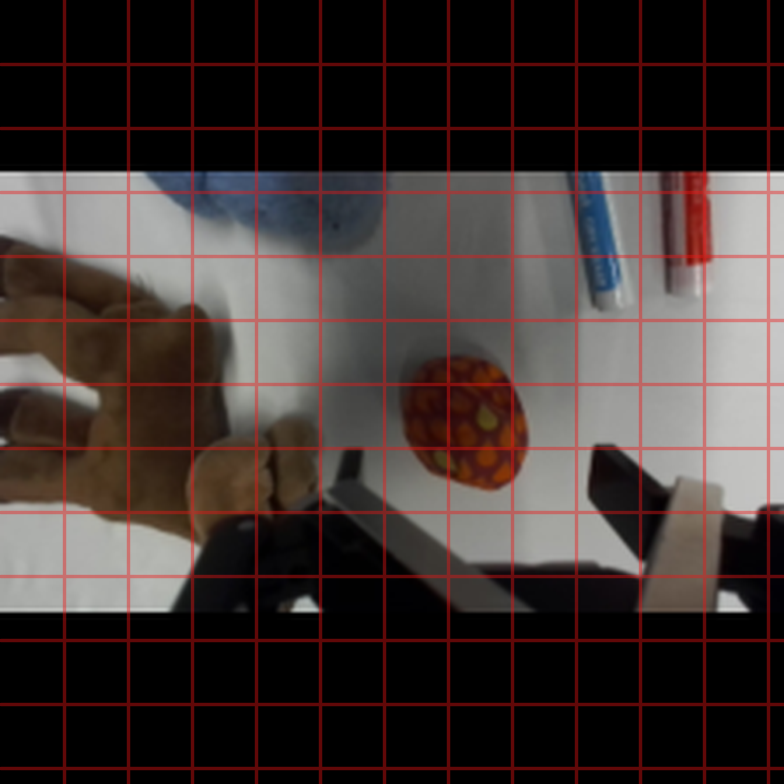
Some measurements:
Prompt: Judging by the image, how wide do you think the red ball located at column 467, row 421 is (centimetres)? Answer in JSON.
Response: {"estimate_cm": 6.2}

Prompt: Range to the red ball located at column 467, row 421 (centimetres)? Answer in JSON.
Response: {"estimate_cm": 19.9}

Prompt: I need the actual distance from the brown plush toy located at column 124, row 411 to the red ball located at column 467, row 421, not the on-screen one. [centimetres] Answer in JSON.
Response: {"estimate_cm": 15.5}

